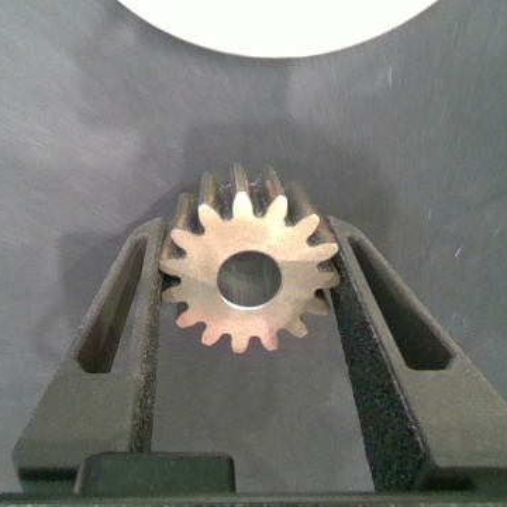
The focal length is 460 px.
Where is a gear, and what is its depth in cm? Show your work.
Location: (255, 220)
Edges: (169, 232), (328, 288)
Apparent size = √((328 − 169)² + (288 − 232)²) = 169 px
Actual size ≈ 4.0 cm
Distance from the camera = focal length × actual size / apparent size = 460 × 4.0 / 169 = 10.9 cm
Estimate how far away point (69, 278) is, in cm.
15.7
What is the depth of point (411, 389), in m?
0.072
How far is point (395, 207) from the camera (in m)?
0.143
